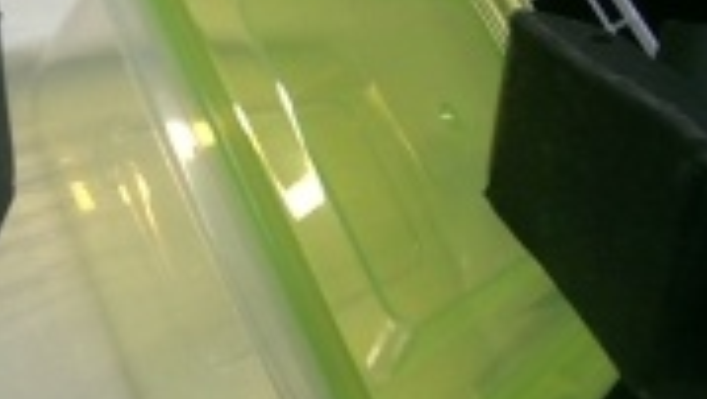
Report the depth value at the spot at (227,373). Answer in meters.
Somewhere near 0.157 meters.
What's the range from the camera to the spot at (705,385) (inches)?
Maybe 3.6 inches.
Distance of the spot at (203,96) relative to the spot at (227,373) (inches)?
I get 2.4 inches.
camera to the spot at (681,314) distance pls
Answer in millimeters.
That's 87 millimeters.
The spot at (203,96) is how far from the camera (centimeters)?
It's 11.5 centimeters away.
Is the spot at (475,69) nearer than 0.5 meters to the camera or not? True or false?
true
